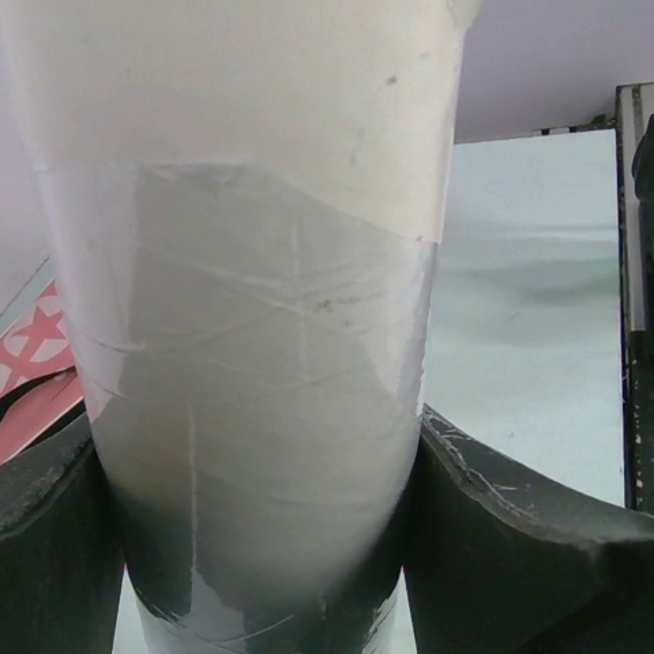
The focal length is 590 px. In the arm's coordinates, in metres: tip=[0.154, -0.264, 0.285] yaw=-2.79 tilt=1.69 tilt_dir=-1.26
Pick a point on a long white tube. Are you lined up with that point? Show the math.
Long white tube: pixel (237, 121)
Going straight down, the gripper lands: below the image
Offset right in the image ≈ 0.026 m
Offset up in the image ≈ -0.038 m (measured parallel to the ground, though from here the point appears above the landing spot)
Image right, in the arm's axes = (cos(yaw), sin(yaw)) = (cos(-2.79), sin(-2.79)) = (-0.939, -0.344)
Image up, in the arm's axes = (-sin(yaw), cos(yaw)) = (0.344, -0.939)
Move = offset right * image right + offset up * image up = 0.026 * (-0.939, -0.344) + (-0.038) * (0.344, -0.939) = (-0.037, 0.027) m
Goal = tip + move = (0.154, -0.264) + (-0.037, 0.027) = (0.117, -0.237) m
Distance to move = sqrt((-0.037)^2 + 0.027^2) = 0.046 m
Lined up (within 0.02 m)? 0.046 >= 0.02, so no
